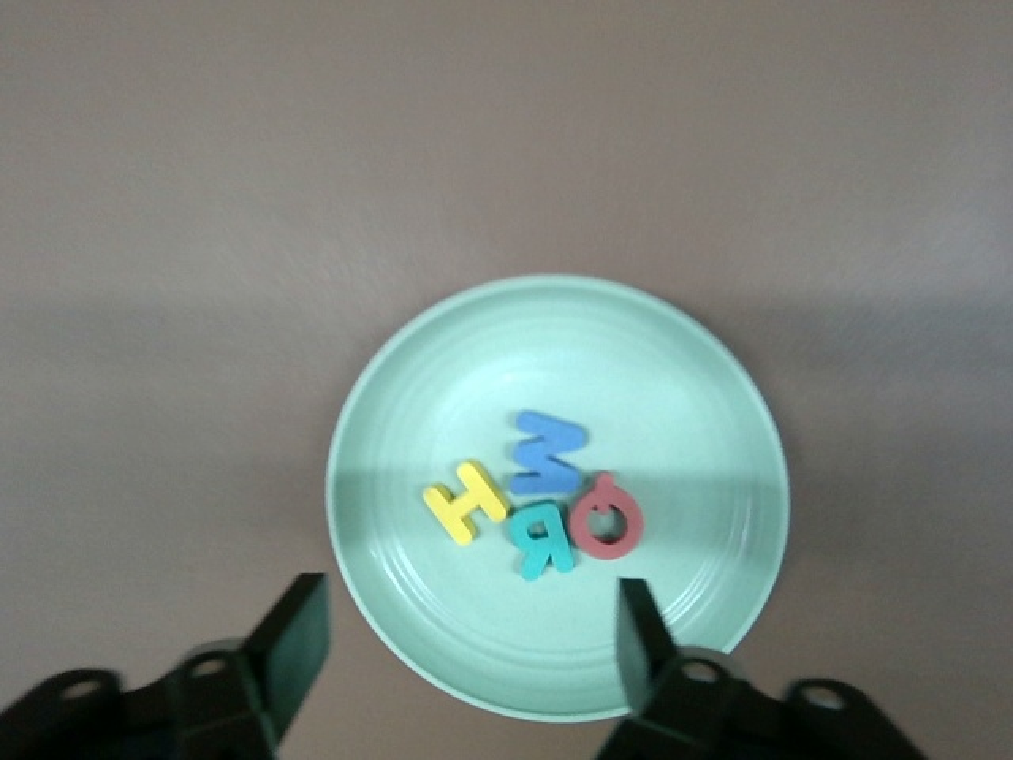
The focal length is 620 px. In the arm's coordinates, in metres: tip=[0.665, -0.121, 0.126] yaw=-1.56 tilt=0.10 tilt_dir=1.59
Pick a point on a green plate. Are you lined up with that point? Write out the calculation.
Green plate: at (589, 352)
Where the gripper would land: (515, 497)
Offset right in the picture ≈ 0.035 m
Offset up in the picture ≈ 0.067 m
Picture right, in the arm's axes = (cos(yaw), sin(yaw)) = (cos(-1.56), sin(-1.56)) = (0.011, -1.000)
Picture up, in the arm's axes = (-sin(yaw), cos(yaw)) = (1.000, 0.011)
Move = offset right × picture right + offset up × picture up = 0.035 × (0.011, -1.000) + 0.067 × (1.000, 0.011) = (0.067, -0.034) m
New position = tip + move = (0.665, -0.121) + (0.067, -0.034) = (0.732, -0.155) m
Distance to move = √(0.067² + (-0.034)²) = 0.075 m
Lined up (within 0.02 m)? 0.075 ≥ 0.02, so no
